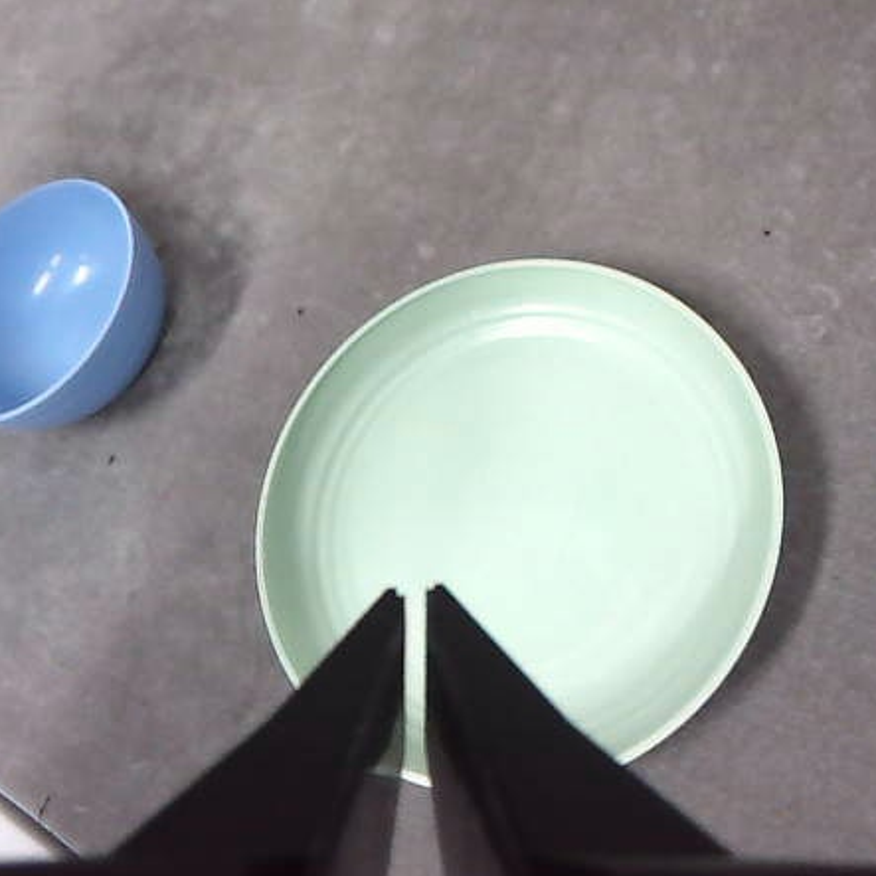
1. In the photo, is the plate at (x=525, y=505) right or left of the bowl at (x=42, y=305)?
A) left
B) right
B) right
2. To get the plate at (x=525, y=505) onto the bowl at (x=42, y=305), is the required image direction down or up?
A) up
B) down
A) up
